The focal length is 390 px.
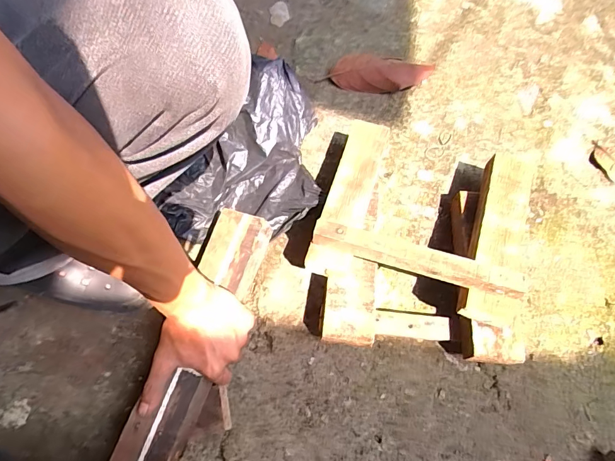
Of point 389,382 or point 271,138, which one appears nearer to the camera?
point 389,382

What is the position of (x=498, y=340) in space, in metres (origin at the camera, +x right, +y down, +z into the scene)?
(0.223, 0.128, 0.456)

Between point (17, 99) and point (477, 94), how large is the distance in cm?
62.8

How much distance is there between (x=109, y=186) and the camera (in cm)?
24.3

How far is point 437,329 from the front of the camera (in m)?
0.498

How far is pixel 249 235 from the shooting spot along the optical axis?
491mm

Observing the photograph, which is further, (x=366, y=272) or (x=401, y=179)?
(x=401, y=179)

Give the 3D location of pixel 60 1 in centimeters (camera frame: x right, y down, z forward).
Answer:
(-14.1, -13.1, 22.4)

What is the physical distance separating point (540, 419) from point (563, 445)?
36mm

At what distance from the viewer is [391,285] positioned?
53.9 centimetres

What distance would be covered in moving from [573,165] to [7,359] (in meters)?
0.844

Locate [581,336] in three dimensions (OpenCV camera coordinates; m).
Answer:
(0.362, 0.140, 0.516)

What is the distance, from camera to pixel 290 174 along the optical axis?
0.572 meters

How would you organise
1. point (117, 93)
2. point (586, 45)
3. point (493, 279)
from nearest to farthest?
point (117, 93) < point (493, 279) < point (586, 45)

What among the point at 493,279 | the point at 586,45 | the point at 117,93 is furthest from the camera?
the point at 586,45

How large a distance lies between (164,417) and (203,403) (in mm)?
47

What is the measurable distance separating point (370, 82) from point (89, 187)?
1.643 feet

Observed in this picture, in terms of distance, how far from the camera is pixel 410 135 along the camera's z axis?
60.6 cm

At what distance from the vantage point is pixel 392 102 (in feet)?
2.060

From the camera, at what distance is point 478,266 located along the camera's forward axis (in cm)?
42.7

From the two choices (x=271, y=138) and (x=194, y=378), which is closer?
(x=194, y=378)

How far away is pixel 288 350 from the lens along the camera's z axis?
1.685 feet

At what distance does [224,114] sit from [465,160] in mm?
432
